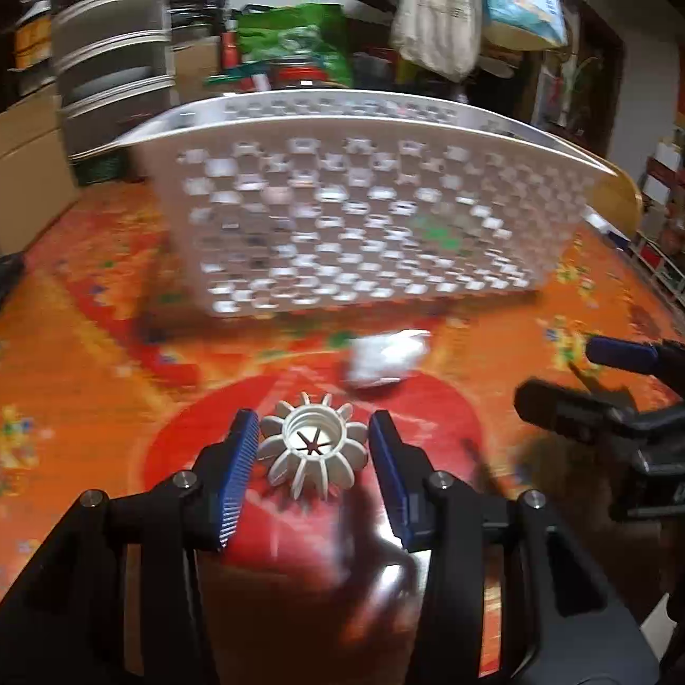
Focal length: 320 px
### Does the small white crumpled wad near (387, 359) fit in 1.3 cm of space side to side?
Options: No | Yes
No

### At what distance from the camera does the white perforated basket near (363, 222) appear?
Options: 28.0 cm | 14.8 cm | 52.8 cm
14.8 cm

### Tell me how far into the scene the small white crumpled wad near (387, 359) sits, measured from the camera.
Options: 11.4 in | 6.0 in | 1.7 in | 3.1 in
6.0 in

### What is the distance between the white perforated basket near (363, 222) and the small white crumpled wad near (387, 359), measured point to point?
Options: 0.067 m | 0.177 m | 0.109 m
0.067 m

